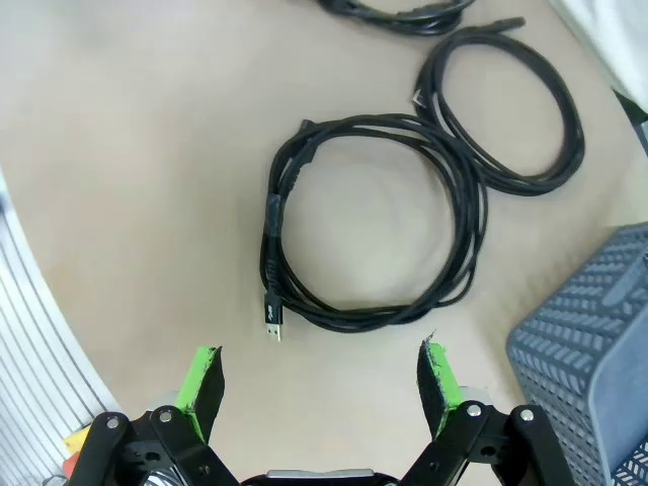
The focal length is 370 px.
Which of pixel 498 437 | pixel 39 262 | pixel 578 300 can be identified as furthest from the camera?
pixel 39 262

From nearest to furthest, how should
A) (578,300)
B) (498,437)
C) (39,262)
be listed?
1. (498,437)
2. (578,300)
3. (39,262)

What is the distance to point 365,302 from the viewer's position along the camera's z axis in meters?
0.279

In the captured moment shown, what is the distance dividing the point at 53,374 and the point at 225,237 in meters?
0.387

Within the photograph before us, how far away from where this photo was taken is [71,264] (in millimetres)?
268

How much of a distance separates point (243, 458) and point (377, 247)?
211 millimetres

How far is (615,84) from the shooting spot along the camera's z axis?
0.287 metres

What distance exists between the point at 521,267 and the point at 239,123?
265 millimetres

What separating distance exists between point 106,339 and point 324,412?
0.195m

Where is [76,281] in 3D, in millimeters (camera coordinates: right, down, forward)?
(-216, 26, 268)

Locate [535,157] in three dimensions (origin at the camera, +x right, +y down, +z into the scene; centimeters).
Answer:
(19.0, -8.6, 28.6)

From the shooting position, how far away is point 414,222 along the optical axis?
0.281 meters

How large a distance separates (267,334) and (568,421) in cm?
24.1

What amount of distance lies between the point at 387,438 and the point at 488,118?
0.948ft

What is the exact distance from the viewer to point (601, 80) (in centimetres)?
29.0

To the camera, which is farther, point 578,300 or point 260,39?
point 260,39

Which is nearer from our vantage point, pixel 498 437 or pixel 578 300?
pixel 498 437

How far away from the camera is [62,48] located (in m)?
0.265

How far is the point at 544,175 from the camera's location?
10.91 inches

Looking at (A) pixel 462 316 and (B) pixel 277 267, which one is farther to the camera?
(A) pixel 462 316

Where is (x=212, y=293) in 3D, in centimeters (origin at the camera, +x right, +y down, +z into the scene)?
(-8.7, 3.2, 27.4)

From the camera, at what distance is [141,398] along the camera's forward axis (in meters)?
0.271

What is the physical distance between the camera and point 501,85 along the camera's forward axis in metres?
0.284
